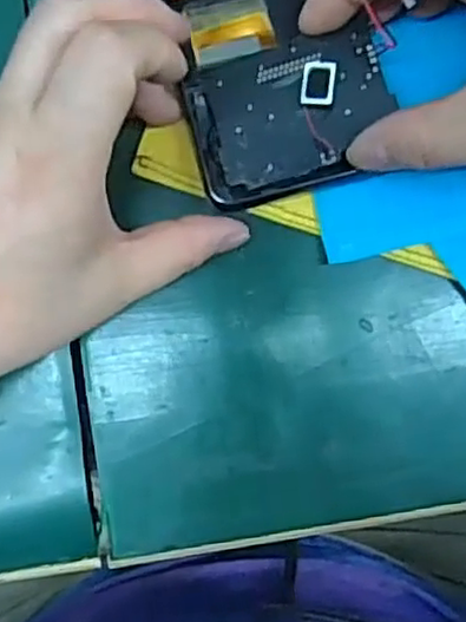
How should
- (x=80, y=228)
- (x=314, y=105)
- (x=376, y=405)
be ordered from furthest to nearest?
(x=376, y=405)
(x=314, y=105)
(x=80, y=228)

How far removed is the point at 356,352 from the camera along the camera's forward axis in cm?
29.9

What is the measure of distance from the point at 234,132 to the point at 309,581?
206 mm

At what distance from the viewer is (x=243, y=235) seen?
0.280 m

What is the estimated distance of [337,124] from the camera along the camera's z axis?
0.275 meters

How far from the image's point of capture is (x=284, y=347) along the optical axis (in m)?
0.297

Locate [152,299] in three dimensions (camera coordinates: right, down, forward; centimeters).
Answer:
(-3.0, -0.5, 29.5)

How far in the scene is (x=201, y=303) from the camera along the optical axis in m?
0.295

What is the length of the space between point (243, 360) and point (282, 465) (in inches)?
1.65

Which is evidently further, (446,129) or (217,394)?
(217,394)

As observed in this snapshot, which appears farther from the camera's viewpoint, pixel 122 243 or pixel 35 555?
pixel 35 555

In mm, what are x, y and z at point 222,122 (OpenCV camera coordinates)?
(-4, -69, 281)

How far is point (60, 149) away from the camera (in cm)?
21.8

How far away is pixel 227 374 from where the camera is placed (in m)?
0.296

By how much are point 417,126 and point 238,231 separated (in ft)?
0.235

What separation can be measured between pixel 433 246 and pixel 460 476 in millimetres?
88

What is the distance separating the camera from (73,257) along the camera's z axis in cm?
23.6

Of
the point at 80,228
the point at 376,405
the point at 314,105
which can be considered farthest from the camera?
the point at 376,405

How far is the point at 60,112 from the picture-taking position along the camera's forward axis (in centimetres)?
21.6

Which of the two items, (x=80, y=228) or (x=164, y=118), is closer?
(x=80, y=228)

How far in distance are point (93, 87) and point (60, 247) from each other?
4.8 centimetres

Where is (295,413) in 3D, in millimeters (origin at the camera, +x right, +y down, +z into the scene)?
(23, 38, 298)

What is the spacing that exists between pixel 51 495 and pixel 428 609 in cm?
18.2
